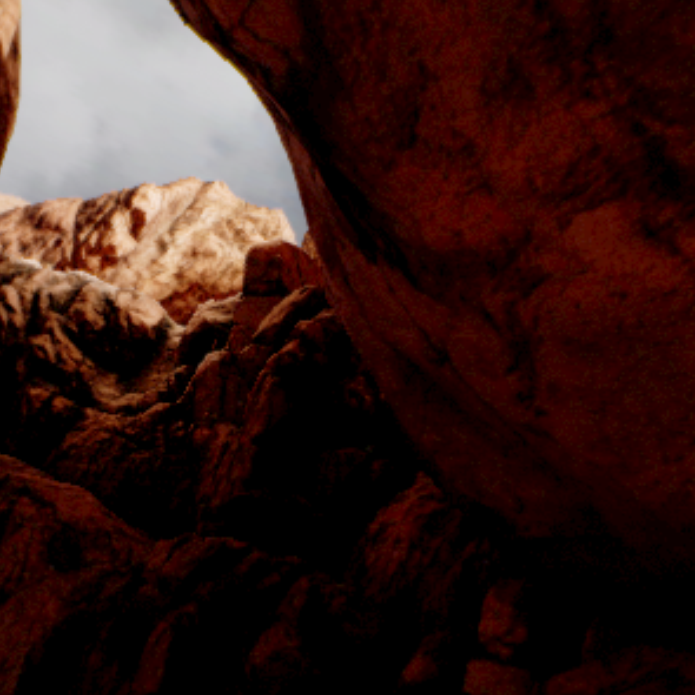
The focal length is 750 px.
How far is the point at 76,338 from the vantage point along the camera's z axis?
34767mm

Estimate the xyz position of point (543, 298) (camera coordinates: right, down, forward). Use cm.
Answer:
(180, -46, 772)

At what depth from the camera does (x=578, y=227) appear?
683 cm

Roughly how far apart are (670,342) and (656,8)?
3.04 meters

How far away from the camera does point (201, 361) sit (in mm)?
32854

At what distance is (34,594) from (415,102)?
1798cm

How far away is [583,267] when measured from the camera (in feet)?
23.5

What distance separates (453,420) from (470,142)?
547 centimetres

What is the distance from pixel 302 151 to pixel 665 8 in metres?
4.91

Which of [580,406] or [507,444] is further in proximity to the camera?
[507,444]

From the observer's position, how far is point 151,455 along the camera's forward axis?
94.1 feet

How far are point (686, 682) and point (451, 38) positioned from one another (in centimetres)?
656

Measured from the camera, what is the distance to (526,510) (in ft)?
35.9

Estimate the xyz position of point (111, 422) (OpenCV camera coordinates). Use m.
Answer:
(-9.91, 3.15, 30.08)

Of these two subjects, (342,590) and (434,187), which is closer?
(434,187)

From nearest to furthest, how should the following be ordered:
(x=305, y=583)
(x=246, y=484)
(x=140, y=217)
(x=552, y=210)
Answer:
1. (x=552, y=210)
2. (x=305, y=583)
3. (x=246, y=484)
4. (x=140, y=217)

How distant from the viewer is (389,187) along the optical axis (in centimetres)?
756

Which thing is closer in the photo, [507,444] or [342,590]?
[507,444]

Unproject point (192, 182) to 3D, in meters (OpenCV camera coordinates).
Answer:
(-9.89, -10.17, 46.23)

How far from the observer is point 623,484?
347 inches

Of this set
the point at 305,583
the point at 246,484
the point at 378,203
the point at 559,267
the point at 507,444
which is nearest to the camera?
the point at 559,267

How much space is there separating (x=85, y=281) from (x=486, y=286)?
3346 centimetres

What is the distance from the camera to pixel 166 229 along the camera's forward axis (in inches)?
1682
